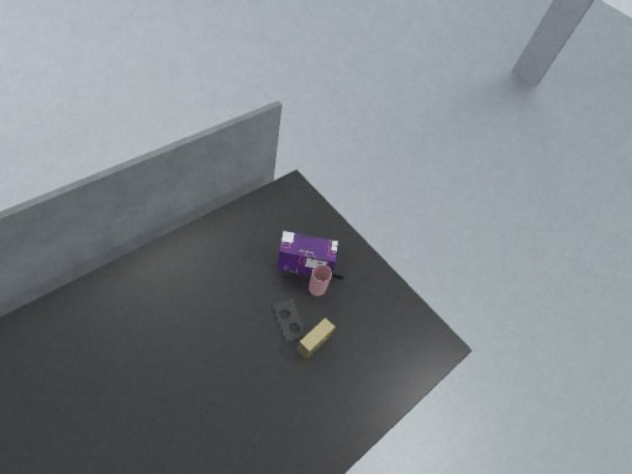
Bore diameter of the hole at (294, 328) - 2.7 cm
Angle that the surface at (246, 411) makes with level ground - 0 degrees
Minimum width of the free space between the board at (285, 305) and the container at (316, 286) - 5.3 cm
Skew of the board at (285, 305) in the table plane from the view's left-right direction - 68 degrees
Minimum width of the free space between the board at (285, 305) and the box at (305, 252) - 8.0 cm
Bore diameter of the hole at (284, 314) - 2.7 cm
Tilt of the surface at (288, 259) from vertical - 1 degree
